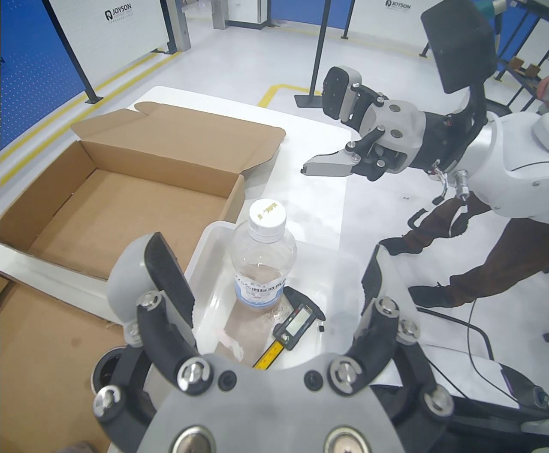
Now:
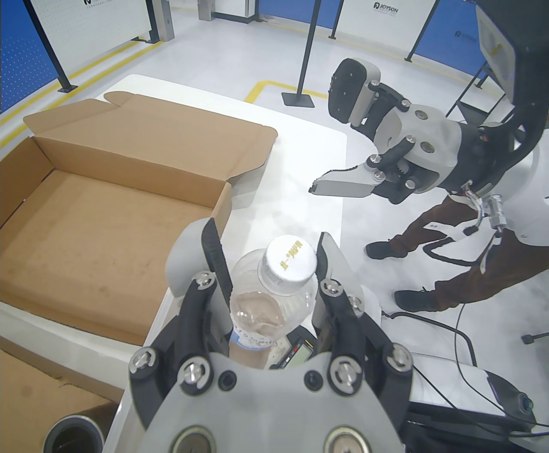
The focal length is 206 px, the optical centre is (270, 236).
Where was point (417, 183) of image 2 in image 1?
[387, 162]
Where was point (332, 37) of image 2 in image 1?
[344, 37]
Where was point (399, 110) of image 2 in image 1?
[376, 105]
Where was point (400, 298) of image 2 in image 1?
[415, 293]
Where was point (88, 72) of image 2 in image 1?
[112, 84]
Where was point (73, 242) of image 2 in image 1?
[115, 226]
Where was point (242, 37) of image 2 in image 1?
[255, 44]
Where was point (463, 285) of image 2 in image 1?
[476, 278]
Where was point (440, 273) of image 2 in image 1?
[455, 268]
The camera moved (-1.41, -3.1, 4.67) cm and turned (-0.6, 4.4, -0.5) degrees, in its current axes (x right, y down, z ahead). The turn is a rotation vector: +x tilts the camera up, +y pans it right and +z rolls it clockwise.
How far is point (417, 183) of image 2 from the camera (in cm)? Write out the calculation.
Match in image 1: (387, 162)
Lens distortion: small
With the camera's turn undone = (387, 162) rotated by (0.6, -4.4, 0.5) degrees = (368, 163)
Disparity in x = 368 - 417 = -49 px
Pixels from centre = 368 - 270 = 98 px
Depth = (focal length * move right - pixels from centre * move ahead) / disparity = (206 * (-1.41) - 98 * 4.67) / (-49) = (-290.46 - 457.66) / (-49) = -748.12 / (-49) = 15.3 cm
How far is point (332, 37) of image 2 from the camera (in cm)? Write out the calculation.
Match in image 1: (344, 37)
Lens distortion: too large to triangulate
Depth by eye: about 331.2 cm
